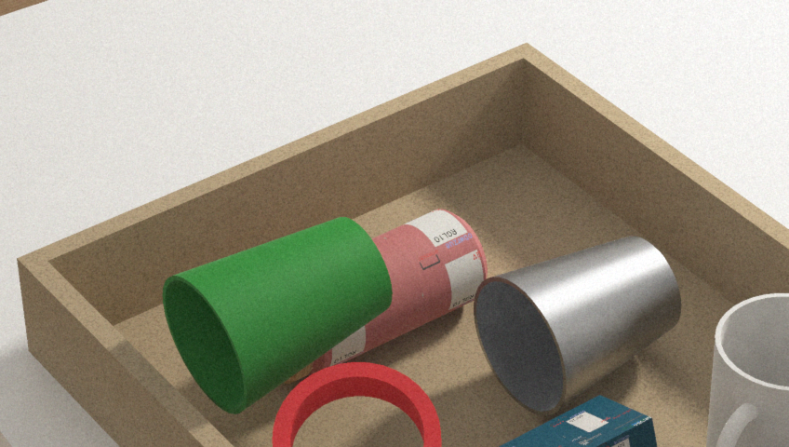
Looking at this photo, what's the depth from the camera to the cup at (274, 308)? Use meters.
1.49

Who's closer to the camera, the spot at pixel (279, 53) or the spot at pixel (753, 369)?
spot at pixel (753, 369)

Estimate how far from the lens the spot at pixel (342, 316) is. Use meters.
1.52

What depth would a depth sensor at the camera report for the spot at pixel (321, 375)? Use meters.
1.47

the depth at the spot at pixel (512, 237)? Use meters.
1.73

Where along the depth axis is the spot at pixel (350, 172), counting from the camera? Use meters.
1.72

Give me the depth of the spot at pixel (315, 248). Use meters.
1.52

